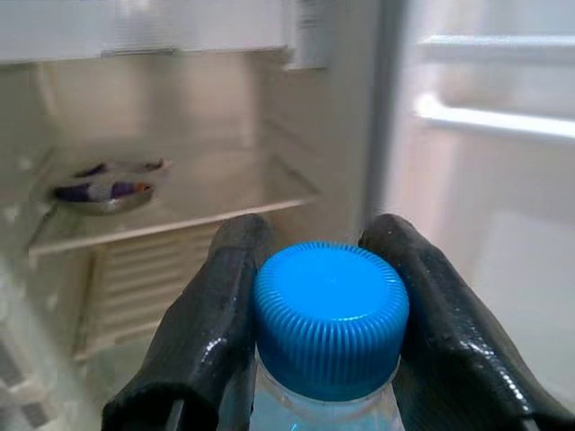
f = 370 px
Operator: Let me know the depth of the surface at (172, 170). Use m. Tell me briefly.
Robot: The depth is 0.642 m.
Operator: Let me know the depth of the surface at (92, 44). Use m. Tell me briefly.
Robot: The depth is 0.363 m.
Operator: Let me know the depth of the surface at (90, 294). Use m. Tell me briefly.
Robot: The depth is 0.581 m.
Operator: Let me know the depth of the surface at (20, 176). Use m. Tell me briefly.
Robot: The depth is 0.427 m.
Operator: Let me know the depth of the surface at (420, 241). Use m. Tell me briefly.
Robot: The depth is 0.081 m.
